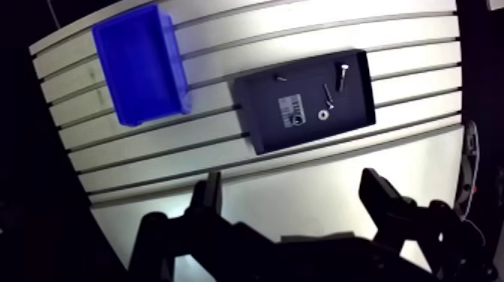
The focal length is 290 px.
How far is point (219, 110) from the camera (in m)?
0.474
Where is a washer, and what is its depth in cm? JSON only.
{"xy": [322, 115], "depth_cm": 46.2}
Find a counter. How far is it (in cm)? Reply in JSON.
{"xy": [337, 187], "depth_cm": 51.4}
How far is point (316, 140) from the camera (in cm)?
48.9
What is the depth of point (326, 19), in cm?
40.7
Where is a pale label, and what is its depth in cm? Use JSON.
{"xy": [289, 106], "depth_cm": 45.6}
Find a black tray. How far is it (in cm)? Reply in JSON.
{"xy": [258, 112], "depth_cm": 46.0}
